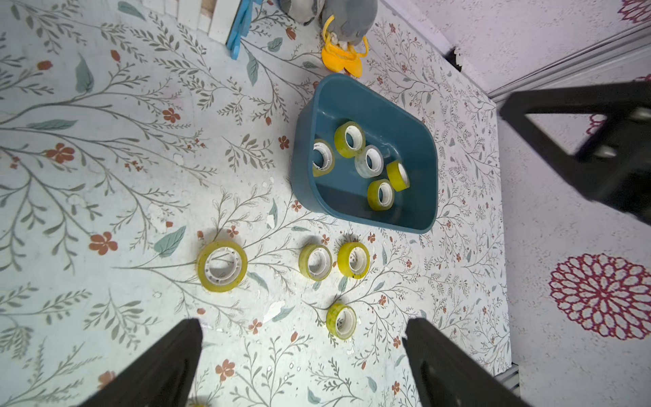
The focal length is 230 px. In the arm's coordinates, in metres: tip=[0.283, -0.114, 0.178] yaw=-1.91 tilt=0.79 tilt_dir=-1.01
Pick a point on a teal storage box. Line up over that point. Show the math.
Teal storage box: at (419, 197)
Going straight down, the gripper lands at: (222, 270)
Error right in the picture ≈ 0.313 m
Error up in the picture ≈ 0.092 m
Picture right, in the arm's axes = (cos(yaw), sin(yaw)) = (cos(-1.91), sin(-1.91)) = (-0.333, -0.943)
Picture up, in the arm's axes = (-sin(yaw), cos(yaw)) = (0.943, -0.333)
Move = error right × picture right + error up × picture up = 0.313 × (-0.333, -0.943) + 0.092 × (0.943, -0.333) = (-0.017, -0.326) m
Target = tip + move = (0.283, -0.114) + (-0.017, -0.326) = (0.266, -0.440) m
Distance to move = √((-0.017)² + (-0.326)²) = 0.326 m
Lined up already (within 0.02 m)? 0.326 ≥ 0.02, so no
